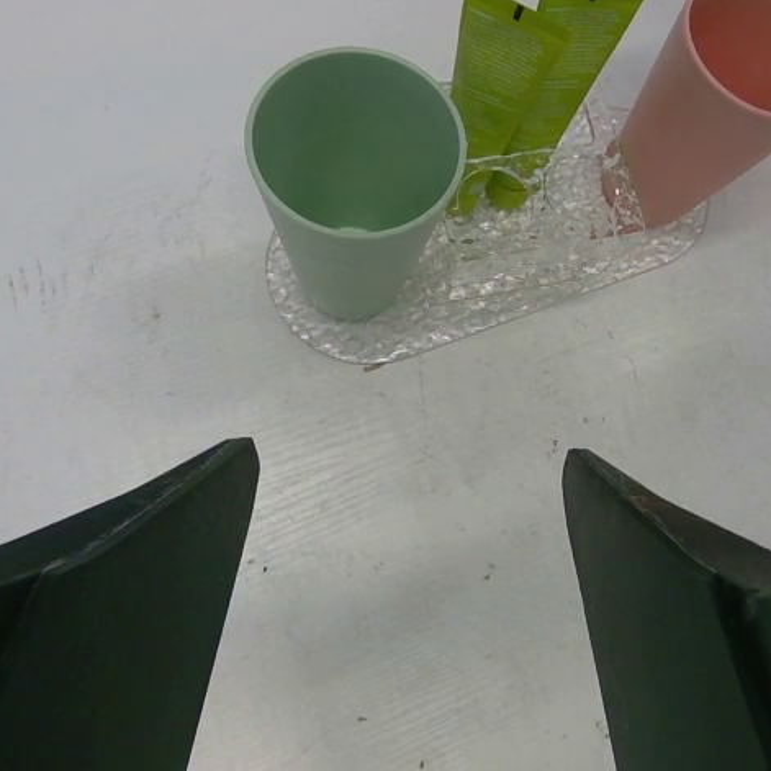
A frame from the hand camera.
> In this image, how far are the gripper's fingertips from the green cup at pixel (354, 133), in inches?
roughly 8.2 in
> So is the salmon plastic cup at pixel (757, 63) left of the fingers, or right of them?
right
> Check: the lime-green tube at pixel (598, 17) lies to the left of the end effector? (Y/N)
N
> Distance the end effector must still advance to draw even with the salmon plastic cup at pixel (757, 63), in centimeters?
roughly 27.5 cm
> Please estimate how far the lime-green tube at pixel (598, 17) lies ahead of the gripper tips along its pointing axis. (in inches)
roughly 8.3 in
